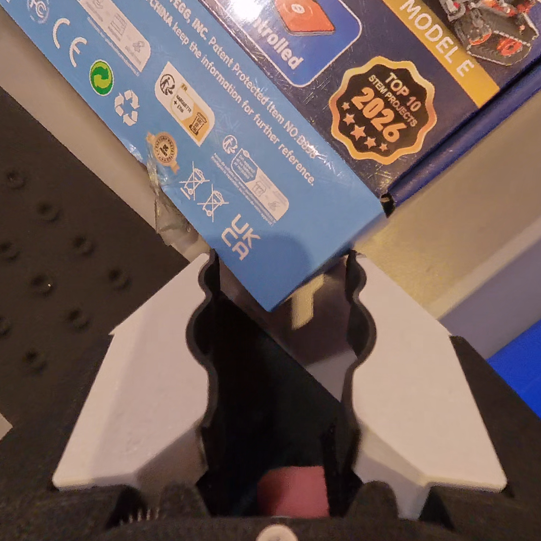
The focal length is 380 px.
Operator: Report the depth difference of the spot at pixel (442, 89) with respect to the spot at pixel (371, 343). Use a full sentence.
Robot: The spot at pixel (442, 89) is more remote from the camera than the spot at pixel (371, 343) by 2.1 cm.
Operator: The spot at pixel (442, 89) and the spot at pixel (170, 43): distance? Use a full sentence.
Robot: A string stretched from the spot at pixel (442, 89) to the spot at pixel (170, 43) would measure 8.6 cm.
Operator: quick q: the spot at pixel (170, 43) under 30 cm from the cam?
Robot: yes
Operator: In this picture, how far from the camera is the spot at pixel (165, 417)? Use a full sentence.
Robot: The picture puts the spot at pixel (165, 417) at a depth of 7.0 cm.
Operator: how far away is the spot at pixel (82, 434) from the camera in this shot
Use a full sentence.
Robot: The depth at the spot at pixel (82, 434) is 6.7 cm.
